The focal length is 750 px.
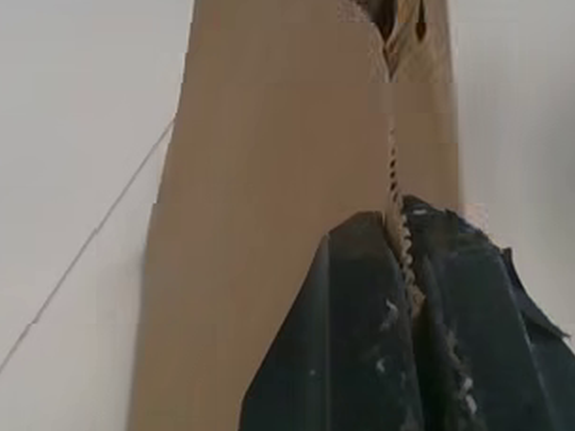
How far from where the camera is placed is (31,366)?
26.5cm

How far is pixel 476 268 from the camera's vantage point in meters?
0.07

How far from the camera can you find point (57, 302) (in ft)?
0.95

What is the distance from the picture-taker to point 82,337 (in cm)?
27.6

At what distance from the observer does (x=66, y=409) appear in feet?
0.83

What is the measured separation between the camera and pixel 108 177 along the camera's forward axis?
0.35 meters

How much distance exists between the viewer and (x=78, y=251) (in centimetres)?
31.3

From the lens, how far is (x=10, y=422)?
24.7cm

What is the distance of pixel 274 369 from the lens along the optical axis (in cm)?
6.8

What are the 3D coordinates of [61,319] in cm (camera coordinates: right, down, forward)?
(-8.3, 3.8, 28.3)

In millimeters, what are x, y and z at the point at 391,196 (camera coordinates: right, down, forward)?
(12, -2, 87)
